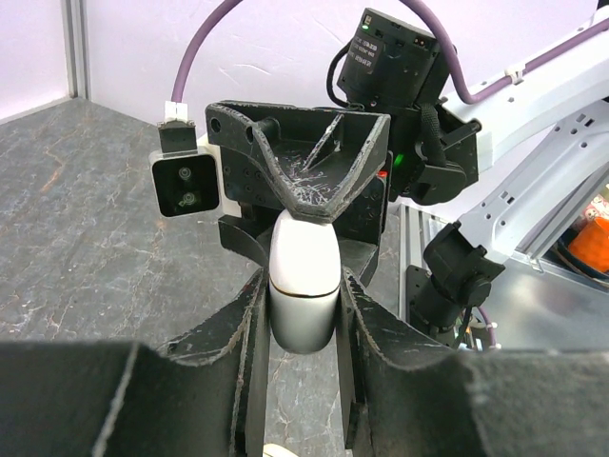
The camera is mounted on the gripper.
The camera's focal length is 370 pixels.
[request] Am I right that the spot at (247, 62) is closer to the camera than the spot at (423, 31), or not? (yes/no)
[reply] No
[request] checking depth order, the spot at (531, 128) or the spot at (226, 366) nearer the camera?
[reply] The spot at (226, 366)
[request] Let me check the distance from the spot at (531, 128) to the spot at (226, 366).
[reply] About 345 mm
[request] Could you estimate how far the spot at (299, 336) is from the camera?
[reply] About 116 mm
